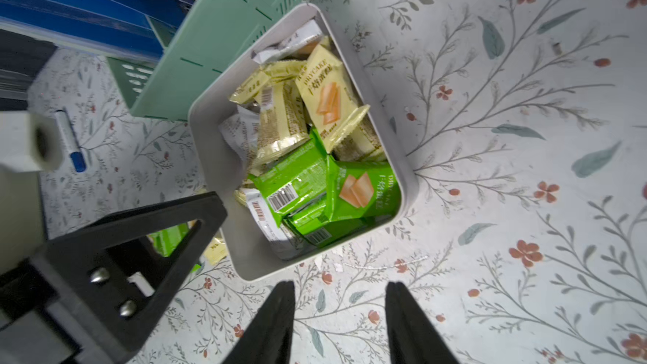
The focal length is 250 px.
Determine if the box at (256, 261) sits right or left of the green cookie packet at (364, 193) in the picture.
Left

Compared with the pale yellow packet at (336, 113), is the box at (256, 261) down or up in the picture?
Down

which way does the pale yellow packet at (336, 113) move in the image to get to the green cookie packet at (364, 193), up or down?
Down

